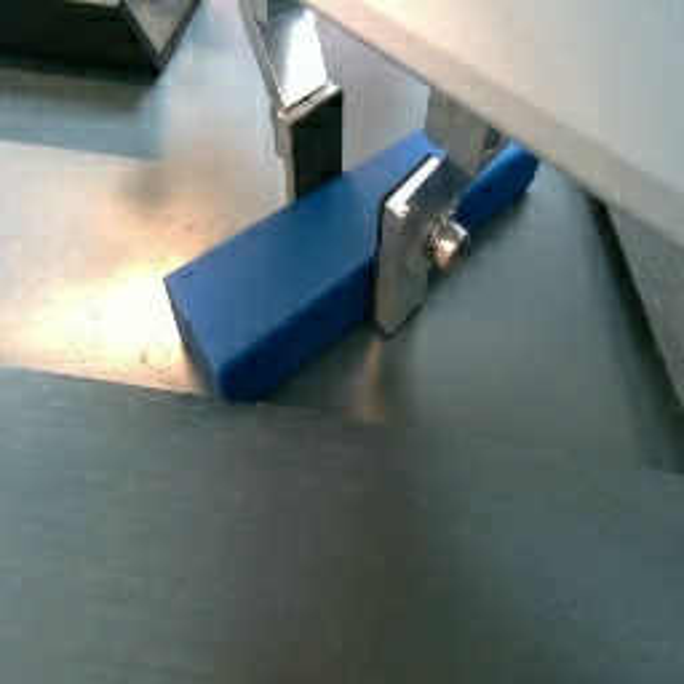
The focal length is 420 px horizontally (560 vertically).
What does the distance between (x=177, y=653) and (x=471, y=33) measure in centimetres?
7.7

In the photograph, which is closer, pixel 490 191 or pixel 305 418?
pixel 305 418

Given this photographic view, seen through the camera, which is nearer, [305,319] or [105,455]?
[105,455]

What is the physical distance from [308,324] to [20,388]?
7.4cm

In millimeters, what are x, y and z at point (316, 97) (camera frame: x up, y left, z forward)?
(60, 6, 135)

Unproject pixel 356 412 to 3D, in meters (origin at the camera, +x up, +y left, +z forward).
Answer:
(-0.016, -0.007, 0.126)

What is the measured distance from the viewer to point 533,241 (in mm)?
166

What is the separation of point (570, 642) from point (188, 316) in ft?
0.34

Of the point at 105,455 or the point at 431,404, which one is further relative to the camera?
the point at 431,404

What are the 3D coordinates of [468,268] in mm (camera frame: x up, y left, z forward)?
(21, -51, 157)

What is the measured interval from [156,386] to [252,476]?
0.06m

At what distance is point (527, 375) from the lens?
135mm

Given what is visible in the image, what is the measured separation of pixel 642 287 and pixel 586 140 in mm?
107

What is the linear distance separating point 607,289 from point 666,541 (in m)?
0.10

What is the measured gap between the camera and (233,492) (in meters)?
0.07

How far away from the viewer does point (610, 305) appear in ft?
0.50

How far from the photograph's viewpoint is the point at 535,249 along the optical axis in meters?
0.16

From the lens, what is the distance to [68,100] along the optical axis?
19.6 centimetres

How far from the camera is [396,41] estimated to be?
0.252ft

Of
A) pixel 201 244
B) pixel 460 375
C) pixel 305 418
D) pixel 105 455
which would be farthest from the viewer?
pixel 201 244

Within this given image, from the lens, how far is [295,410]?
4.53 inches

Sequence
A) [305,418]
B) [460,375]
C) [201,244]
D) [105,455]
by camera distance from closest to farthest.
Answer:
[105,455] → [305,418] → [460,375] → [201,244]

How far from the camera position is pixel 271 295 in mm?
124
